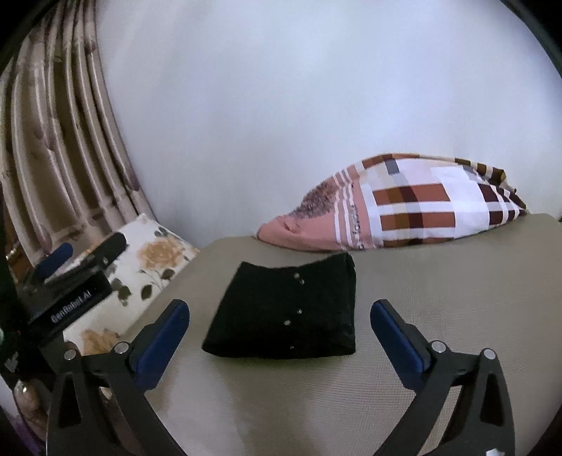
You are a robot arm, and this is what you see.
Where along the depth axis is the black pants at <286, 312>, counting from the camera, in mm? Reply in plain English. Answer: The black pants at <286, 312> lies at roughly 296 mm from the camera.
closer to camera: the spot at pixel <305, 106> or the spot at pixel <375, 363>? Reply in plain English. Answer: Of the spot at pixel <305, 106> and the spot at pixel <375, 363>, nearest the camera position is the spot at pixel <375, 363>.
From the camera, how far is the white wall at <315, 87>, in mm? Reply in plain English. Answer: The white wall at <315, 87> is at a depth of 453 mm.
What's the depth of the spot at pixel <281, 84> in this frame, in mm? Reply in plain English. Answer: Along the camera's viewing axis, the spot at pixel <281, 84> is 476 mm out.
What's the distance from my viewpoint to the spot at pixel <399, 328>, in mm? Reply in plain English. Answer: The spot at pixel <399, 328> is at a depth of 79 mm.
